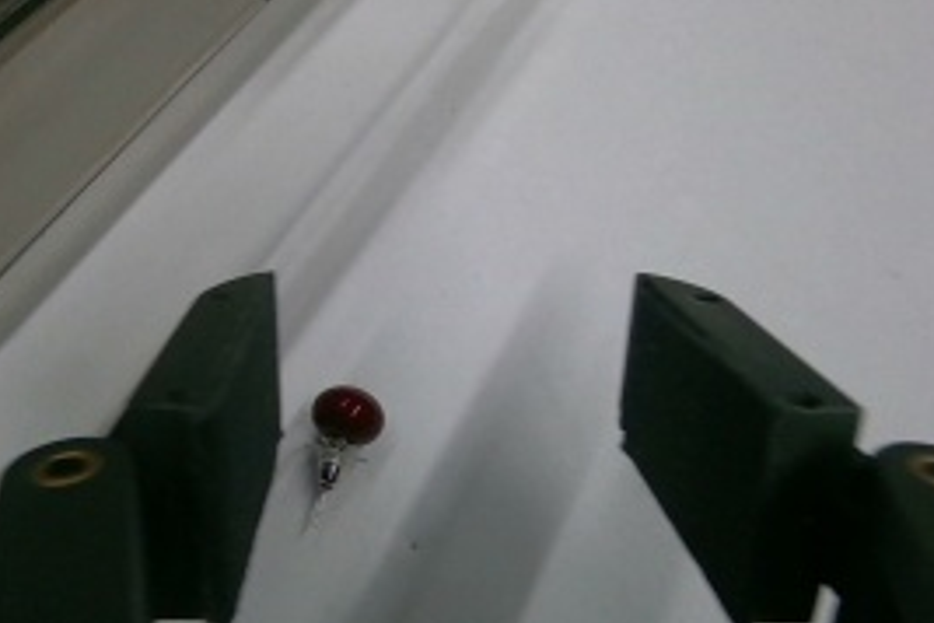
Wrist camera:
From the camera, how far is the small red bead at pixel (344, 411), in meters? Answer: 0.122 m
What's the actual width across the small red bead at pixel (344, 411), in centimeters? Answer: 1.1 cm
